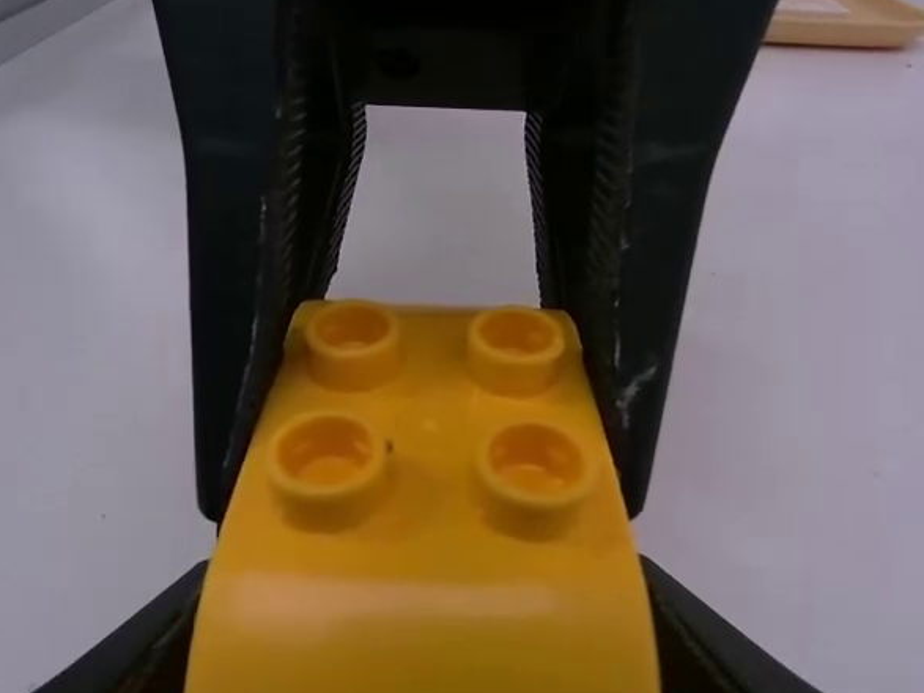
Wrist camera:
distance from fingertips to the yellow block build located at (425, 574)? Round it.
The fingertips are 0.05 m from the yellow block build.
